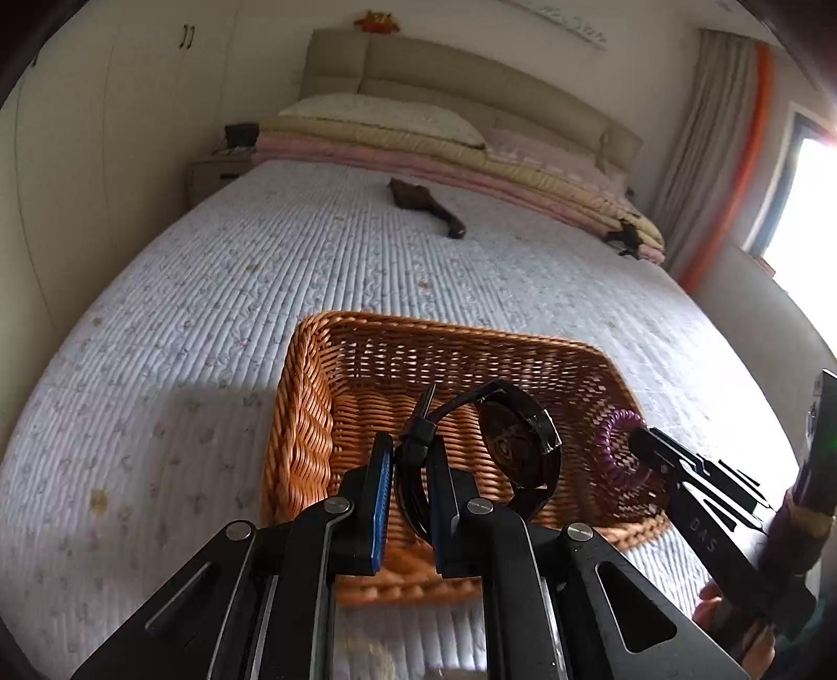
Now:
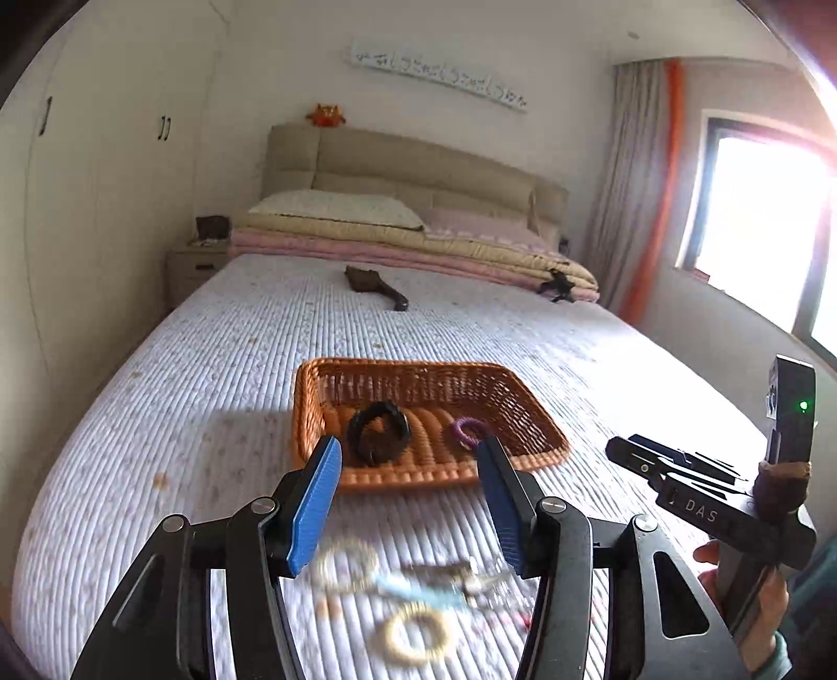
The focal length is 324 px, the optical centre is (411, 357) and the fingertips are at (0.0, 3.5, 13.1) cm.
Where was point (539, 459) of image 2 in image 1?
[637, 532]
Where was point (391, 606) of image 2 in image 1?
out of view
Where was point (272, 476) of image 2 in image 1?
[245, 507]
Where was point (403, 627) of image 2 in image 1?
out of view
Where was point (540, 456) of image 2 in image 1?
[639, 527]
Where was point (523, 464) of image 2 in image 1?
[618, 540]
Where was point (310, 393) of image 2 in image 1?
[314, 365]
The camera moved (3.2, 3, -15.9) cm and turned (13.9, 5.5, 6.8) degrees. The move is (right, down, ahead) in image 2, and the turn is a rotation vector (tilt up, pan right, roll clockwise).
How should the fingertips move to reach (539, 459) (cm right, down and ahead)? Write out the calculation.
Same point in image 1: (637, 532)
Lens distortion: too large to triangulate
Estimated depth ≈ 30.0 cm
Right of the camera ≈ 13.1 cm
Down from the camera ≈ 10.3 cm
Offset = (right, down, depth) − fingertips = (13.1, 10.3, 30.0) − (0.0, 3.5, 13.1) = (13.1, 6.8, 16.9) cm
Is that point where the fingertips would close? no
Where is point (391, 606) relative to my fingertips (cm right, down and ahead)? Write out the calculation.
Same point in image 1: out of view, so can't triangulate
Estimated depth ≈ 20.1 cm
Right of the camera ≈ -1.5 cm
Down from the camera ≈ 19.7 cm
Offset = (right, down, depth) − fingertips = (-1.5, 19.7, 20.1) − (0.0, 3.5, 13.1) = (-1.5, 16.2, 7.0) cm
Is that point where the fingertips would close? no
